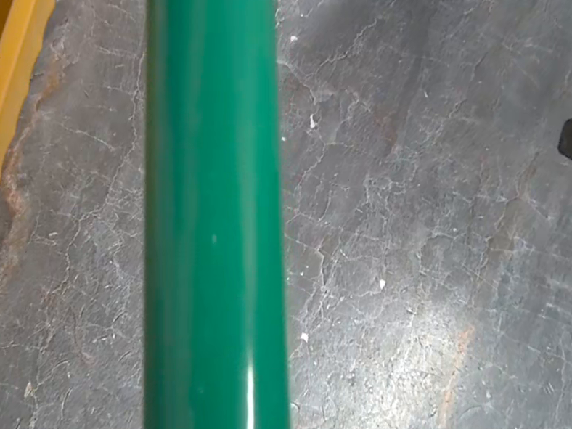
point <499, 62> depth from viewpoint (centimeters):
32.3
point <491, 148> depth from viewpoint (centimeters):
31.3
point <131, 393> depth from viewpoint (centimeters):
24.1
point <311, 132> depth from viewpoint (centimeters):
28.5
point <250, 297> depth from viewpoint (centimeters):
6.2
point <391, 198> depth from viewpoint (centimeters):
29.2
